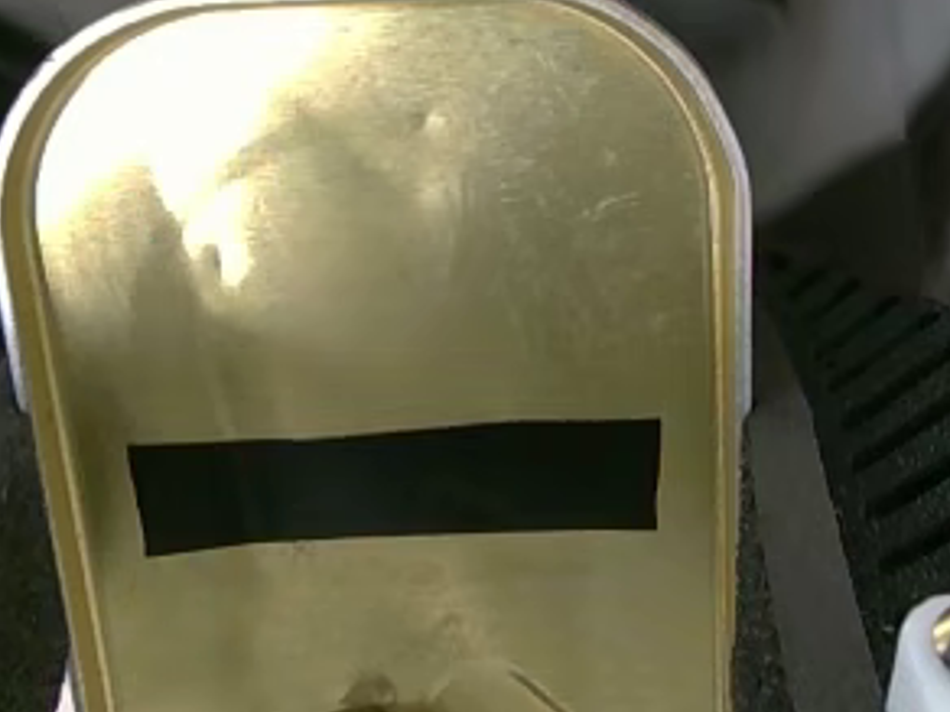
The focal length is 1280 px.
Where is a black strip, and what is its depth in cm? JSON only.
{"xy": [525, 476], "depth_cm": 9.7}
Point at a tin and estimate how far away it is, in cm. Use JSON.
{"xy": [375, 264], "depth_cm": 9.4}
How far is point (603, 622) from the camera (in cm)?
9.8
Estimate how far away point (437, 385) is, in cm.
9.5
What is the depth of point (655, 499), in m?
0.097
